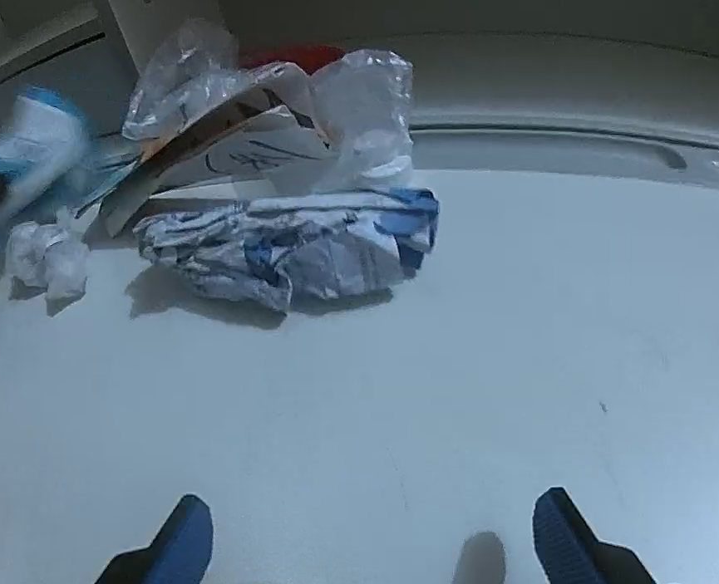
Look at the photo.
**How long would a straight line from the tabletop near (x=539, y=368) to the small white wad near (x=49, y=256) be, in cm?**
23.2 cm.

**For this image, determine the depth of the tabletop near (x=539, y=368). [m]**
0.163 m.

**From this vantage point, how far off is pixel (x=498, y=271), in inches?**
7.7 in.

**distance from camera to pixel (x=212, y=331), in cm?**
20.2 cm.

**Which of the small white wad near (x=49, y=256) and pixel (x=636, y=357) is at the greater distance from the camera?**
The small white wad near (x=49, y=256).

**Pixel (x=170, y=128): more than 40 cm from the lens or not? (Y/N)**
N.

